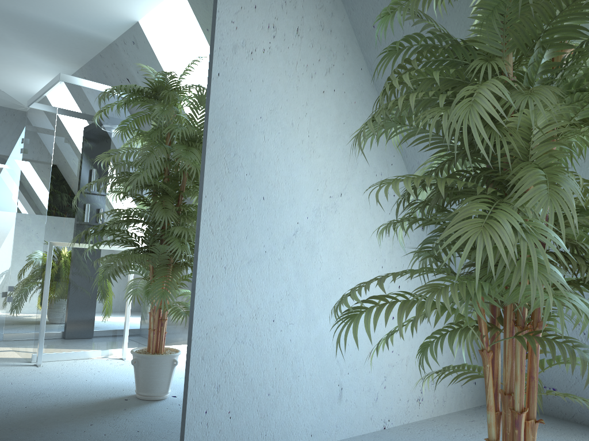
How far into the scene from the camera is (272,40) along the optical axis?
2.20 meters

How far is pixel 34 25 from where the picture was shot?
161cm

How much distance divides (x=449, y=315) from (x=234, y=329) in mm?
1037

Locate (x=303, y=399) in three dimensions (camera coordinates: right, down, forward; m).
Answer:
(0.04, 0.79, 2.26)

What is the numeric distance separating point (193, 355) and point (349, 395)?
89cm

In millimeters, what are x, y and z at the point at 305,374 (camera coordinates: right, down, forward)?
(47, 686, 2265)

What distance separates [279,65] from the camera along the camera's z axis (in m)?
2.22

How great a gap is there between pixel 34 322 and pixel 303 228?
114 centimetres

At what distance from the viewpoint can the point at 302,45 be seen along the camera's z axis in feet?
7.57

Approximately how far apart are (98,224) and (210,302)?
0.52 m

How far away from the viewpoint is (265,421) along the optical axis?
2.12 m

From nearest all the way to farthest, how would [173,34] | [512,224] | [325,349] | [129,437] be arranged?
[512,224] < [129,437] < [173,34] < [325,349]

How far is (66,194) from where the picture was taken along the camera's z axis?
1.66 metres

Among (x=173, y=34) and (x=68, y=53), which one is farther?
(x=173, y=34)

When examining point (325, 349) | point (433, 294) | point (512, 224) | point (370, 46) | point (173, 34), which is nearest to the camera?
point (512, 224)

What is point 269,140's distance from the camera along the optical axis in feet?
7.13

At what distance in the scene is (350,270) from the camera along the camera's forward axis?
2467 millimetres

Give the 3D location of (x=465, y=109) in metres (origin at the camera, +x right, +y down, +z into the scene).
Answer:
(0.34, -0.22, 1.00)

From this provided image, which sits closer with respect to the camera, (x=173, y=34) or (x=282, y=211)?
(x=173, y=34)

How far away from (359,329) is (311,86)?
1.18m

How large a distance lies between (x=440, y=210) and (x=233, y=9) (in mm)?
1214

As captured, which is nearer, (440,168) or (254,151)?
(440,168)

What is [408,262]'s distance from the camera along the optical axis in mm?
2755
